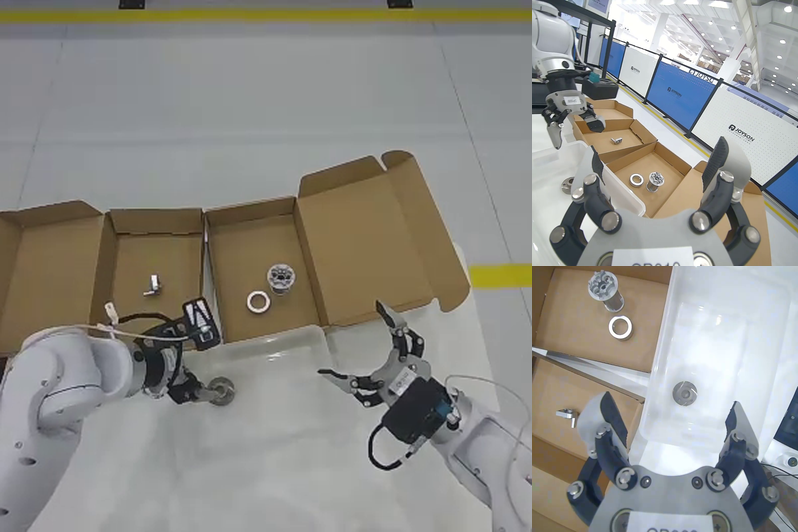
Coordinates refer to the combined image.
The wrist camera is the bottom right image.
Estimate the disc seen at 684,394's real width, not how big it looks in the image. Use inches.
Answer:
2.1 inches
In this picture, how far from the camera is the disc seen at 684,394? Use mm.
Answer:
268 millimeters
